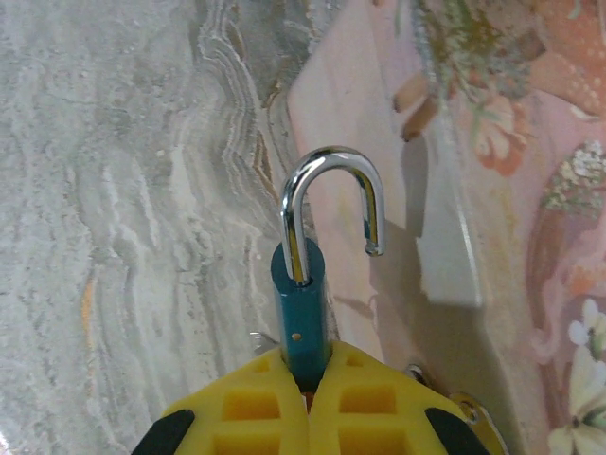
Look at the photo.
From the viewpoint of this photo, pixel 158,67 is 14 cm away.
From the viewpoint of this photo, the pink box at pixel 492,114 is 8 cm away.
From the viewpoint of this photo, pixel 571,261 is 8 cm away.
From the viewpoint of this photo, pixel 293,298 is 7 cm away.
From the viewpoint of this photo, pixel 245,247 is 14 cm away.
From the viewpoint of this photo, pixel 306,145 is 14 cm away.
